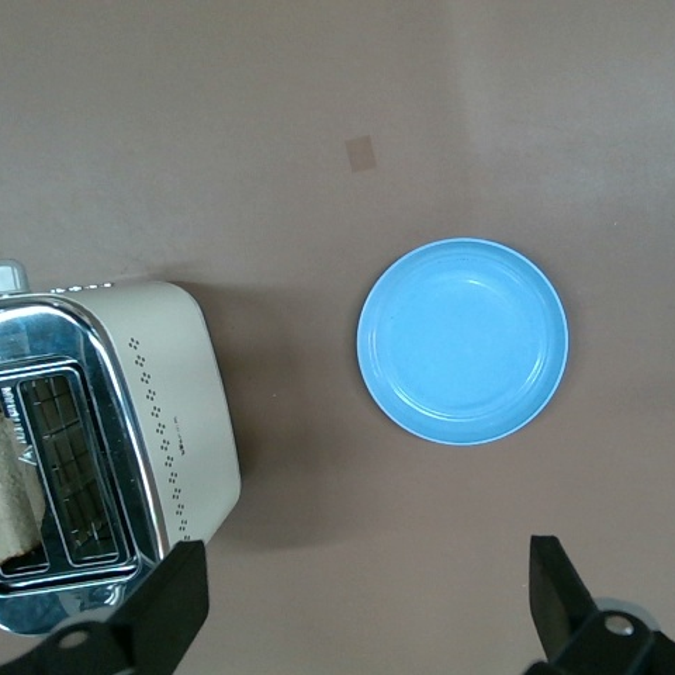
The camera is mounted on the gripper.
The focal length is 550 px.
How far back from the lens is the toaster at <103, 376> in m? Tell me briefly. Seen from the camera, the toaster at <103, 376> lies at a depth of 0.364 meters.
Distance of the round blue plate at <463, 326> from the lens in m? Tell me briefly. The round blue plate at <463, 326> appears at a camera distance of 0.527 meters.
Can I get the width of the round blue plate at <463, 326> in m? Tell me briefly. Edge to edge, the round blue plate at <463, 326> spans 0.198 meters.
